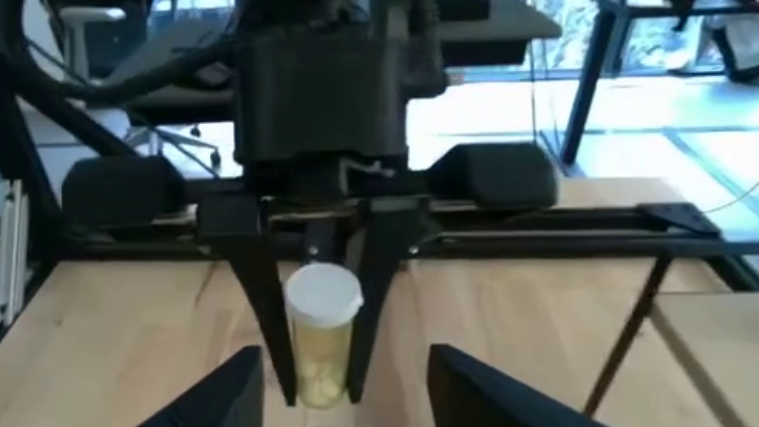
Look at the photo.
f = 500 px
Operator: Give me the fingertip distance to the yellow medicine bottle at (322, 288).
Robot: About 6.9 centimetres
